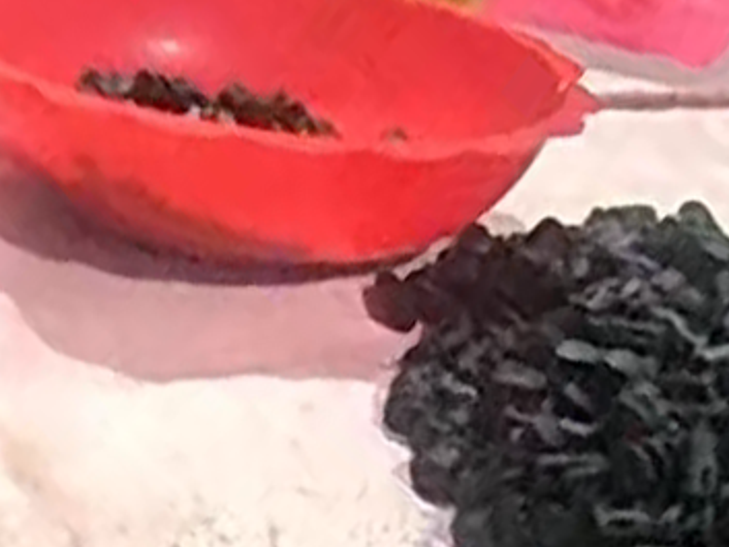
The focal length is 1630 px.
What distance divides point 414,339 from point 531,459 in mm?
125

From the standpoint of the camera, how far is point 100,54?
0.671 meters

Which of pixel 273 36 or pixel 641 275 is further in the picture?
pixel 273 36

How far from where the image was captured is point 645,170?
778 mm

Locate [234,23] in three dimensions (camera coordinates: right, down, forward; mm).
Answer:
(-55, -105, 684)

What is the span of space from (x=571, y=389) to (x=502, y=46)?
0.866 ft

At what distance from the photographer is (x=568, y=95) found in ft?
2.049

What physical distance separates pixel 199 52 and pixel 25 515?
32.1 centimetres

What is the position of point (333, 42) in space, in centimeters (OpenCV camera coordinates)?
(-1.3, -9.5, 67.1)

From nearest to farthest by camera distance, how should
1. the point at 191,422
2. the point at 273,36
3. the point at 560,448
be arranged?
the point at 560,448 < the point at 191,422 < the point at 273,36

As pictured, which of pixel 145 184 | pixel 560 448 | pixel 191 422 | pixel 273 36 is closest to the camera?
pixel 560 448

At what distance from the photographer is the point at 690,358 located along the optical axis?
1.525 ft

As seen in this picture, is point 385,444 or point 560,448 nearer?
point 560,448

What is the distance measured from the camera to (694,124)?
875 mm

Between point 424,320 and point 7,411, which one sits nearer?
point 7,411

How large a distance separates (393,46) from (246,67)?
6.1 cm

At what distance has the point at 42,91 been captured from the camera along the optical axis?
541mm

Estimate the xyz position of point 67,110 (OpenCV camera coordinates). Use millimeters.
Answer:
(-99, -54, 537)

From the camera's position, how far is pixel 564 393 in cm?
44.7

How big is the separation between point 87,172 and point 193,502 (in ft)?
0.544

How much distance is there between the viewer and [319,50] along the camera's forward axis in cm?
66.1

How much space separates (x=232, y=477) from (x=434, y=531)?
5.7 cm

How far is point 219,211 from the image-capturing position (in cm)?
53.4
